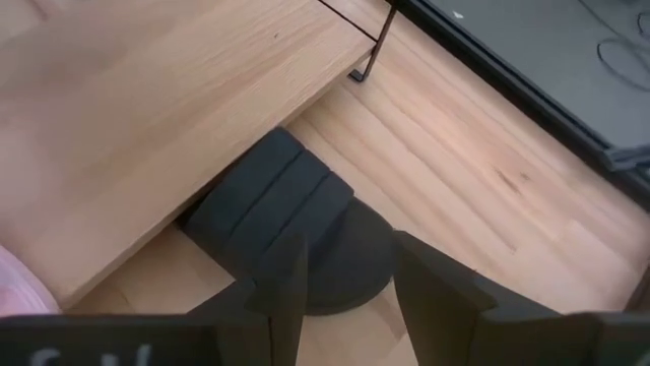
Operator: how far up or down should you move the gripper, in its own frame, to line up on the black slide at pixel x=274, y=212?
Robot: Down by 33 mm.
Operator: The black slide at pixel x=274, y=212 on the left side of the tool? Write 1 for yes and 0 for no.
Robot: 1
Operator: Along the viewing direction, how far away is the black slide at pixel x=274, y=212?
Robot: 207 mm.
